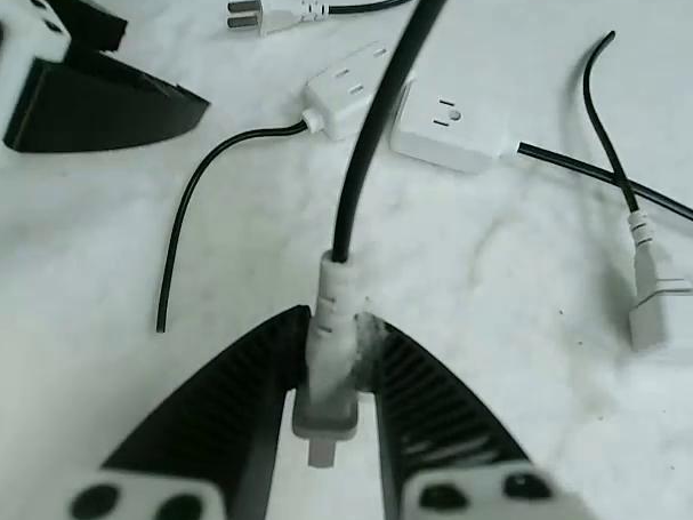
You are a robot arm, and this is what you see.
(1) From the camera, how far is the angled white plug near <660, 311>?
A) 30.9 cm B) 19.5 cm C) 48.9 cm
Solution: B) 19.5 cm
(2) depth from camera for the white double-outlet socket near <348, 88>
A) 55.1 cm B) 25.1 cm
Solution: B) 25.1 cm
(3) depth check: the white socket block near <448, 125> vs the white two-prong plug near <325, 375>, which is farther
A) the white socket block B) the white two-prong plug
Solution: A) the white socket block
